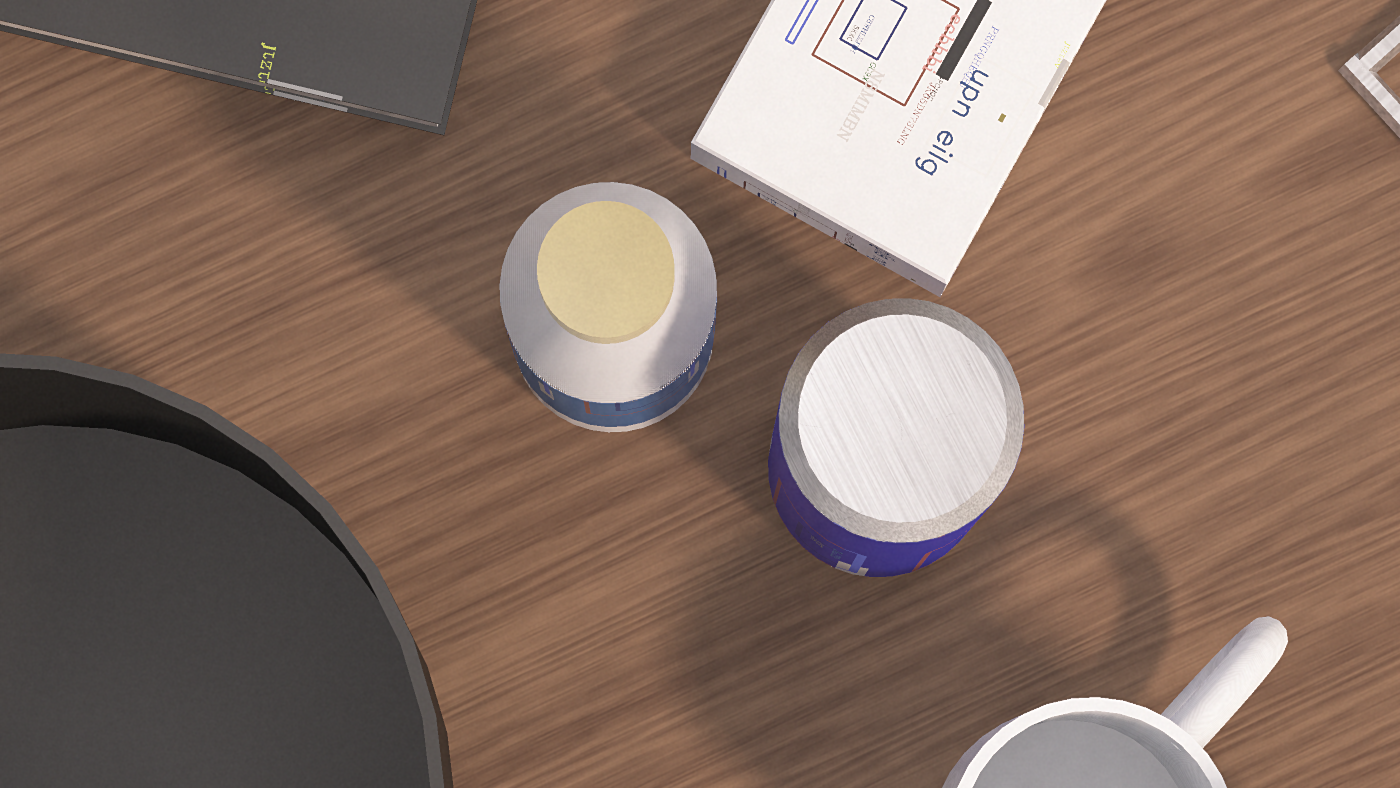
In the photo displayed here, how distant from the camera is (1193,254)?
1.188 meters

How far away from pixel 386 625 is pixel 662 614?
67mm

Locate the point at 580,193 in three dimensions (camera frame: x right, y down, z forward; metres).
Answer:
(-0.027, -0.045, 1.096)

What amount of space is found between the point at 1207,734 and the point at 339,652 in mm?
212

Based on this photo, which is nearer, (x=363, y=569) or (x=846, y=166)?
(x=363, y=569)

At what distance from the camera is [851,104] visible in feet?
3.814

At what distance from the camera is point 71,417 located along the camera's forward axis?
3.802ft

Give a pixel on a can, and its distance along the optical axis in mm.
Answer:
[893, 436], 1049 mm

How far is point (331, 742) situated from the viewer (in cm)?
117.2

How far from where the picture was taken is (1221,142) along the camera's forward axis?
119.1cm

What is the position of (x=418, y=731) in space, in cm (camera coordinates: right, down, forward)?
(-6.8, 8.1, 117.2)

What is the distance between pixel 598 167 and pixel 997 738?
0.604 feet

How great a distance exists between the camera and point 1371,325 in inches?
46.72

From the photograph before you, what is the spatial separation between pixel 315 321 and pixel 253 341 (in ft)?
0.052

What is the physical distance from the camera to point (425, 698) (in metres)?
1.062

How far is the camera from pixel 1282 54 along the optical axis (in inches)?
46.97

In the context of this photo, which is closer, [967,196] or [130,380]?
[130,380]
